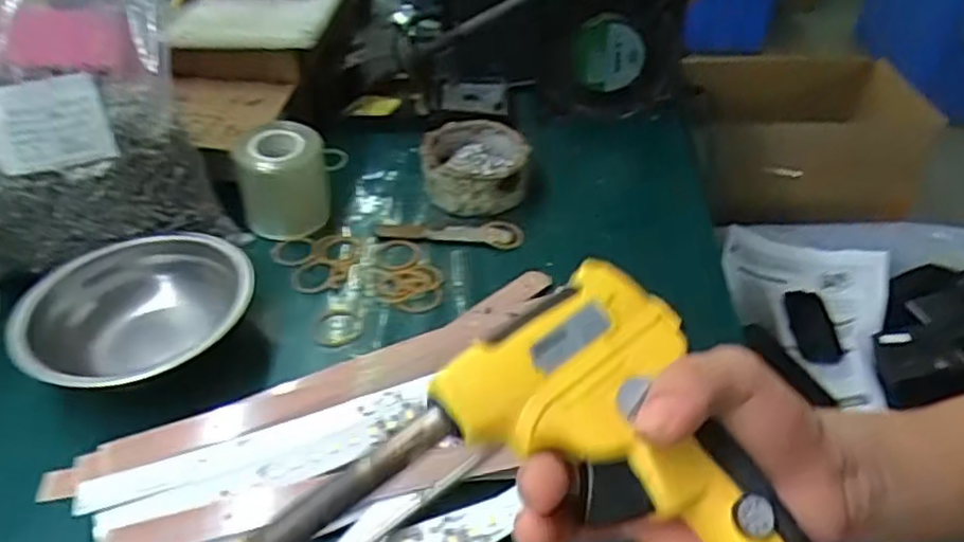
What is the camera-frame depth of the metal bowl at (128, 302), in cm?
42.1
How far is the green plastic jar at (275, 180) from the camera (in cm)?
50.9
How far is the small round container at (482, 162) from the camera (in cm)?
53.5
